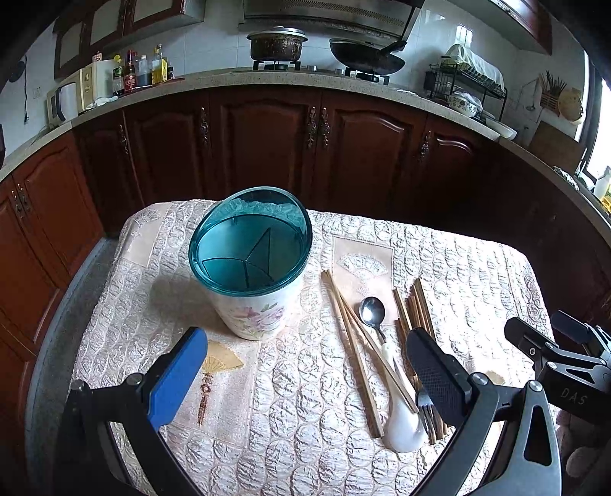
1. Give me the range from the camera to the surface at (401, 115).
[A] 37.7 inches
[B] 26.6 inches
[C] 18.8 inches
[B]
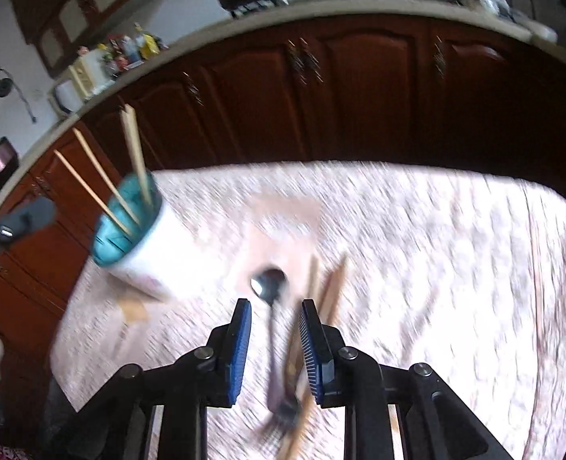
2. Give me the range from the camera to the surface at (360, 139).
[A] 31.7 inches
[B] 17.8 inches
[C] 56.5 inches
[A]
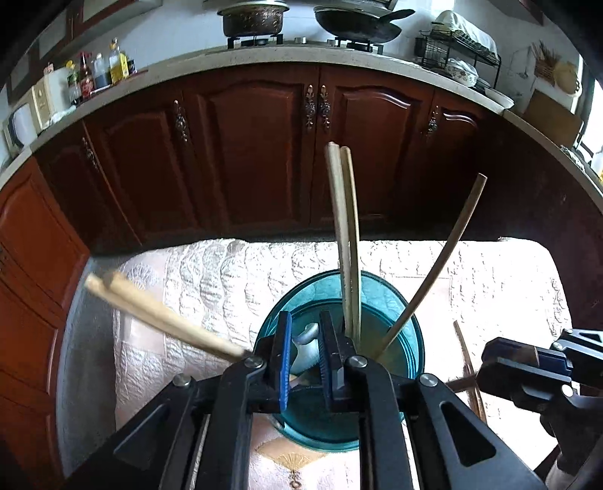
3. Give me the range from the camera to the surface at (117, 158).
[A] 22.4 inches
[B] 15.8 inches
[A]
